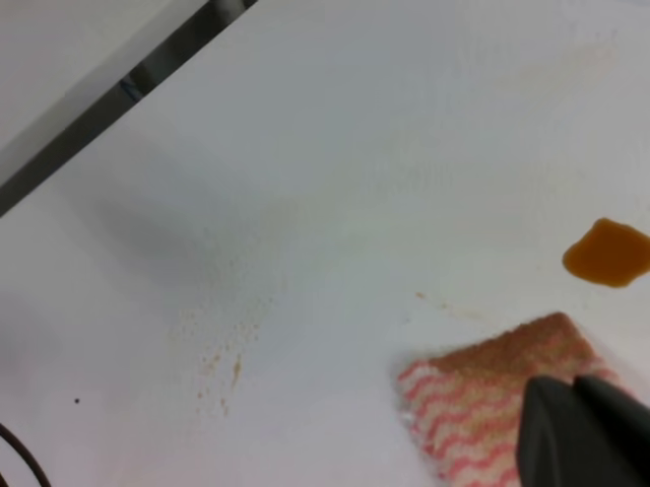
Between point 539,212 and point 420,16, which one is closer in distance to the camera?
point 539,212

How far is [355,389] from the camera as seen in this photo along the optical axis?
37.9 centimetres

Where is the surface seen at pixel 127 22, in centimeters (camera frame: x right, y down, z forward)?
(-16.9, -21.6, 56.3)

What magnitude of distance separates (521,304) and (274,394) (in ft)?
0.536

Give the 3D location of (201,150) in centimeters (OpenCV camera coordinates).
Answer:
(-9.5, -9.4, 52.6)

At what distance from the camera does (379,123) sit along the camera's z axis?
49.4 cm

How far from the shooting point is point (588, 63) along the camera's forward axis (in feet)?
1.562

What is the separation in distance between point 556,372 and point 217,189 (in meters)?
0.287

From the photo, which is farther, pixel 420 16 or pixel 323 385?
pixel 420 16

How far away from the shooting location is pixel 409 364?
0.378 meters

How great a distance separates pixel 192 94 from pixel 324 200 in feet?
0.619

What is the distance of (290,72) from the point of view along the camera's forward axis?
0.553 meters

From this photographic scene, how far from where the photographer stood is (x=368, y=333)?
1.303 feet

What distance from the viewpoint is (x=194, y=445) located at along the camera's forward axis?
0.386 m

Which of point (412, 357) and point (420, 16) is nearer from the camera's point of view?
point (412, 357)

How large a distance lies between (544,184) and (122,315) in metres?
0.314

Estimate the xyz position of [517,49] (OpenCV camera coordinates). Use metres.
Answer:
(0.164, -0.171, 0.502)

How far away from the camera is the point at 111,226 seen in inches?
19.94

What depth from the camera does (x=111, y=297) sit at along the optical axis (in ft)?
1.530

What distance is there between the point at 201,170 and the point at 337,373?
0.221 metres

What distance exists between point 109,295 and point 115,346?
4.6cm
